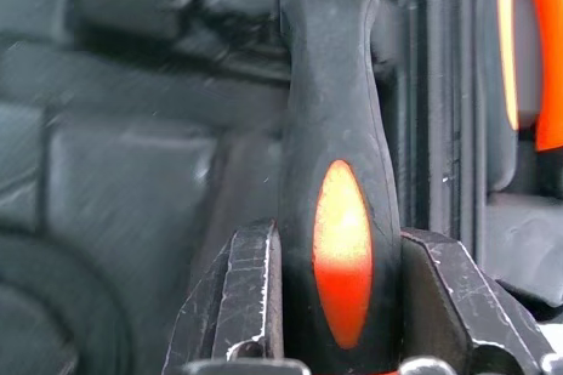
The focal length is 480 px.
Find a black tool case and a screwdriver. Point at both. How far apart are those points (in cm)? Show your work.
Black tool case: at (103, 73), depth: about 10.3 cm
Screwdriver: at (337, 222), depth: about 8.4 cm
Gap in the image plane: about 5.9 cm
Depth gap = 10.3 - 8.4 = 1.9 cm
Total distance = sqrt(gap in the image plane^2 + depth gap^2) = sqrt(5.9^2 + 1.9^2) = 6.2 cm
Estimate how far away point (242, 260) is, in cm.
7.7
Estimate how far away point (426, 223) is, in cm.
13.1
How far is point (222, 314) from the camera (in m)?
0.063
